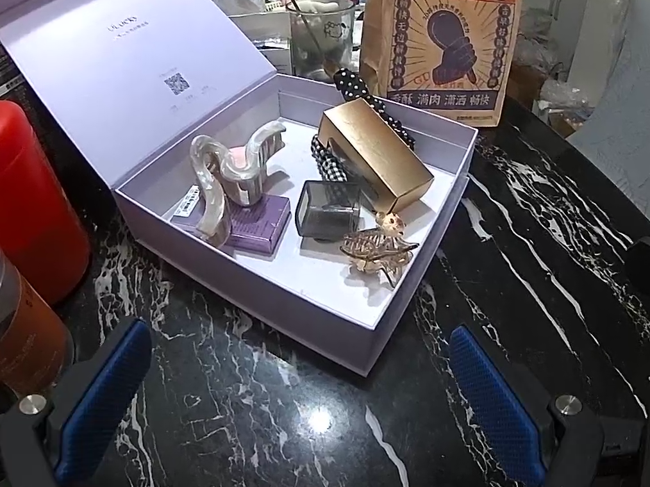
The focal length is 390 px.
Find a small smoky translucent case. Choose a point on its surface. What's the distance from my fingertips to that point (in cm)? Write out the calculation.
Where the fingertips would meet: pixel (296, 314), depth ≈ 13.1 cm
Small smoky translucent case: pixel (328, 211), depth ≈ 28.7 cm
Ahead = object depth - fingertip depth = 28.7 - 13.1 = 15.6 cm
Right of the fingertips ≈ 2.3 cm
Down from the fingertips ≈ -3.5 cm
Total distance = sqrt(ahead^2 + right^2 + down^2) = sqrt(15.6^2 + 2.3^2 + (-3.5)^2) = 16.2 cm
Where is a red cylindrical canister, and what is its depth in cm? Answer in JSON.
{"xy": [4, 195], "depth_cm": 20.7}
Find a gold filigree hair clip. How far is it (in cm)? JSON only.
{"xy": [376, 249], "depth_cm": 26.6}
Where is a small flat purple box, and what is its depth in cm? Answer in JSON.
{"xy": [261, 227], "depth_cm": 30.2}
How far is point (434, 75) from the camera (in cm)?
37.1
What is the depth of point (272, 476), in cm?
18.9
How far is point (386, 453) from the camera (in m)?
0.194
